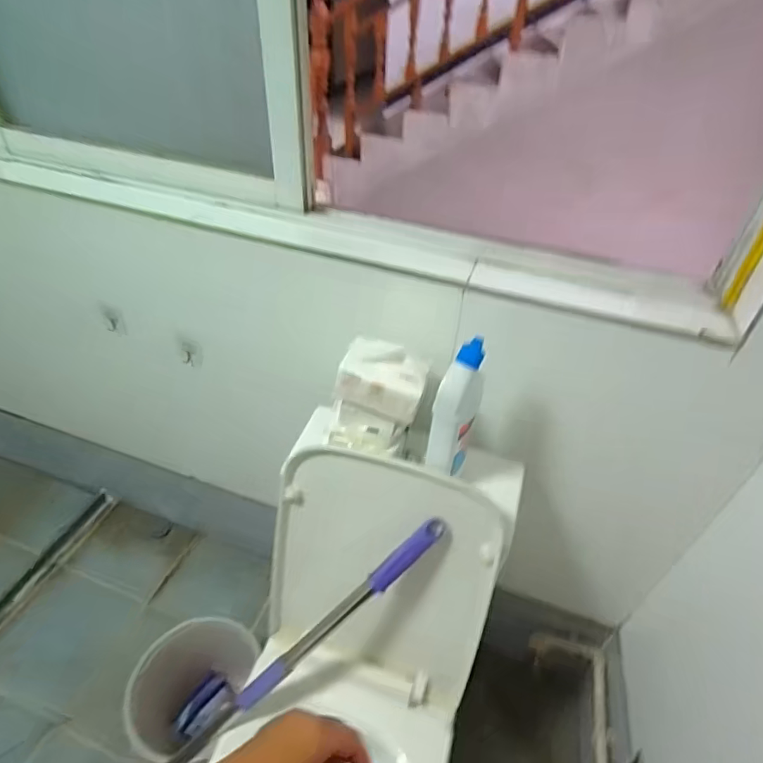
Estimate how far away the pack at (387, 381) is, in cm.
69.4
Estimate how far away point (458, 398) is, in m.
0.654
